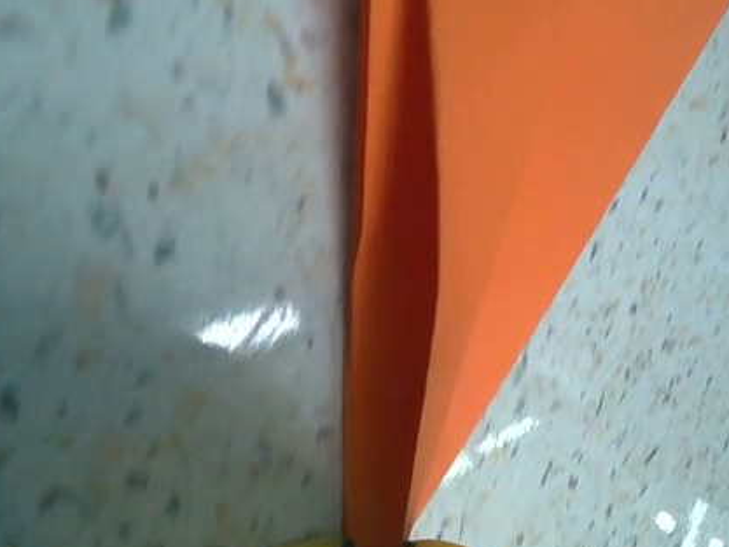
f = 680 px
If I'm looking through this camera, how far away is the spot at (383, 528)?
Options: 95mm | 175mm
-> 95mm
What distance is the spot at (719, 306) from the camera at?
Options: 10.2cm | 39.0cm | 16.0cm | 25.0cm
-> 16.0cm
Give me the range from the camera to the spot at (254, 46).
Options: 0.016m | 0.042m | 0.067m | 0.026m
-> 0.067m
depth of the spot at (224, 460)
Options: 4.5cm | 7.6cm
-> 7.6cm
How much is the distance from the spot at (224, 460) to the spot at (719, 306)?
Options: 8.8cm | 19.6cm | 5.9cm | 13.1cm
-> 13.1cm
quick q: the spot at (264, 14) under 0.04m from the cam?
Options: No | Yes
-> No
